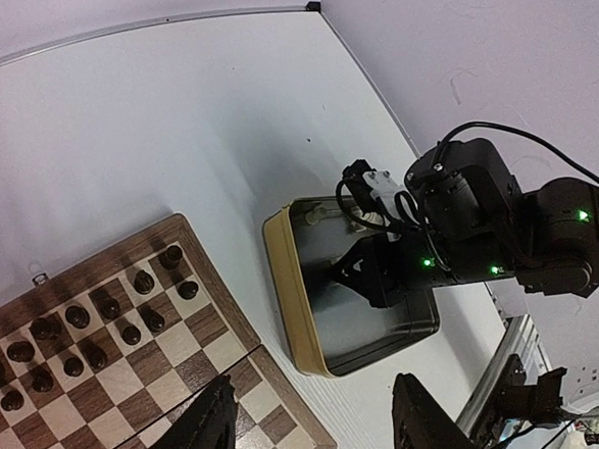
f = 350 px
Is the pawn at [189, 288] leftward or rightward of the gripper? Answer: Left
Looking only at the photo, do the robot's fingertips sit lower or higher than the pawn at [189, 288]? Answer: Lower
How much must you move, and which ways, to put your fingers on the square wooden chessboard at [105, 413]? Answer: 16.9 centimetres to the left, then 14.7 centimetres down, then 6.0 centimetres forward
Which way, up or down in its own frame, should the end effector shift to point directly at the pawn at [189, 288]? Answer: Down
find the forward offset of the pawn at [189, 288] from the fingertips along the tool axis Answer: Approximately 16.0 centimetres
